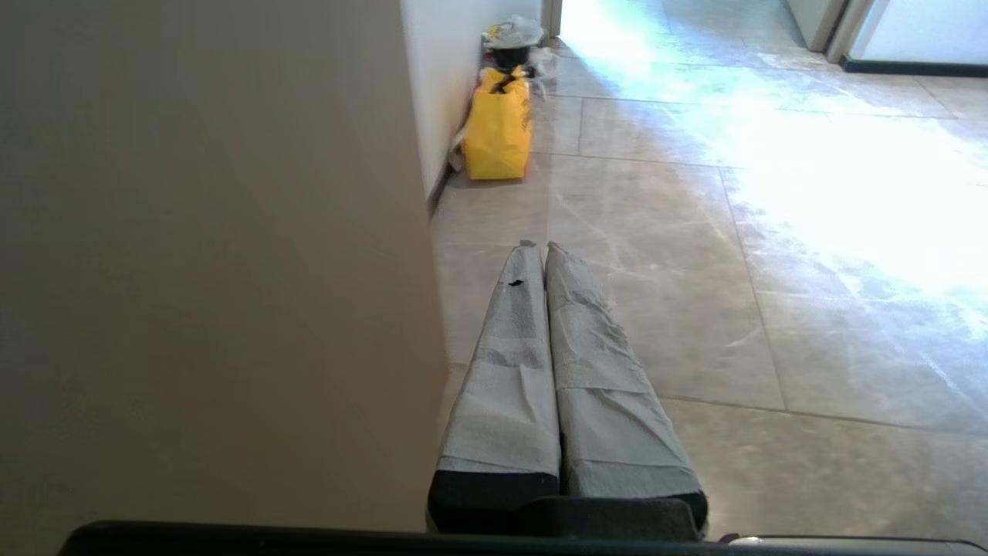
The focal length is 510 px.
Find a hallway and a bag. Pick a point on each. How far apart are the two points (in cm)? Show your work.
Hallway: at (759, 182), depth ≈ 141.8 cm
Bag: at (499, 122), depth ≈ 127.5 cm
Gap across the image ≈ 74.9 cm
Depth gap = 141.8 - 127.5 = 14.3 cm
Total distance = √(gap across the image² + depth gap²) = √(74.9² + 14.3²) = 76.3 cm
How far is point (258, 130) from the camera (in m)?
0.23
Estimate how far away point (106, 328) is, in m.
0.16
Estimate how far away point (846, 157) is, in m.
1.51
